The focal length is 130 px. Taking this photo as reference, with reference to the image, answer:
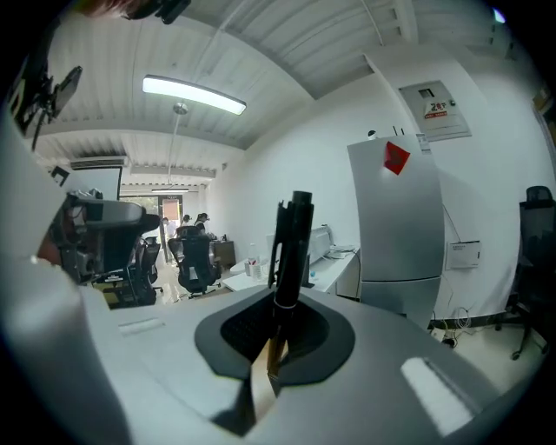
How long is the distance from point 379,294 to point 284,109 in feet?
8.129

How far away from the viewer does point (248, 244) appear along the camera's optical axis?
102.21 inches

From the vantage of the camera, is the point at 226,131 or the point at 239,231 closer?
the point at 226,131

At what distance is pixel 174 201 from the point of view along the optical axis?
4115mm

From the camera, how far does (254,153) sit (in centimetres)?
229.1

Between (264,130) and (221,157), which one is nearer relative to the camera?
(264,130)

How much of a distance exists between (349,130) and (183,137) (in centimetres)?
249.2

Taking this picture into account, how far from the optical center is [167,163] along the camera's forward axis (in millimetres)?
2574

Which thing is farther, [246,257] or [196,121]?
[246,257]

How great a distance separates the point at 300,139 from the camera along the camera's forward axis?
1.581 m

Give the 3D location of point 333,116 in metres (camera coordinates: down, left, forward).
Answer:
(-1.233, -0.623, 1.229)

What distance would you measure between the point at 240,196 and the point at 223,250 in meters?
1.327

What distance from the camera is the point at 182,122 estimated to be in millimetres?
1534

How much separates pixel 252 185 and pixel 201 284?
1.811 m

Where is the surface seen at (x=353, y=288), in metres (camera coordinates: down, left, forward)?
(0.732, -0.791, 1.218)

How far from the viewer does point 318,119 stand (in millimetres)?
1367

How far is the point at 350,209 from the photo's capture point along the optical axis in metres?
1.227
